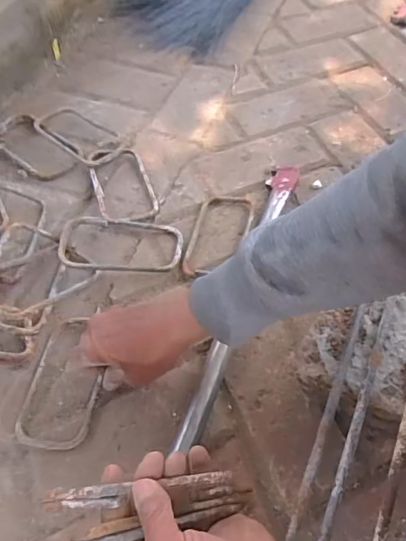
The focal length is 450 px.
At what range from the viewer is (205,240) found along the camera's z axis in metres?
0.632

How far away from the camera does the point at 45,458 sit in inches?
19.44

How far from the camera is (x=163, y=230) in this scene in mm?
643

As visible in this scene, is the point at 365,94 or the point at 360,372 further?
the point at 365,94

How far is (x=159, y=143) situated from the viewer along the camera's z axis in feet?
2.452

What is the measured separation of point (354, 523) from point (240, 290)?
0.848 feet

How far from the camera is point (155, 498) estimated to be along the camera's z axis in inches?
13.23

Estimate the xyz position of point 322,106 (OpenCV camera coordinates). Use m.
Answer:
(0.212, -0.283, 0.773)

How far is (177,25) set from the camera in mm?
905

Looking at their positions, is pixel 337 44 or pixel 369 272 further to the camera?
pixel 337 44

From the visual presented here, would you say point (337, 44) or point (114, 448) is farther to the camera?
point (337, 44)

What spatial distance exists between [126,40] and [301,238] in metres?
0.689

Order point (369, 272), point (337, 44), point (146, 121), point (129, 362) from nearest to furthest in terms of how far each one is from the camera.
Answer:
point (369, 272)
point (129, 362)
point (146, 121)
point (337, 44)

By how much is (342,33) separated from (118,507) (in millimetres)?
927

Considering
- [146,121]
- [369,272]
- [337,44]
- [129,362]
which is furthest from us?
[337,44]

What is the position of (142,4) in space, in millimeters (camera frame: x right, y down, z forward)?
(-102, -503, 923)

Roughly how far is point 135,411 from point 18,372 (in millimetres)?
139

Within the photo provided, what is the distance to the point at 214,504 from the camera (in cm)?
36.7

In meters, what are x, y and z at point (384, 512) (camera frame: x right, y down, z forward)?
(0.148, 0.197, 0.340)

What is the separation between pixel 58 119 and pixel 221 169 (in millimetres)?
263

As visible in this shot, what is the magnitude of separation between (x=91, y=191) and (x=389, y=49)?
2.063 feet

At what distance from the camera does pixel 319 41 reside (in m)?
0.886

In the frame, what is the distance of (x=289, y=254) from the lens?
13.95 inches
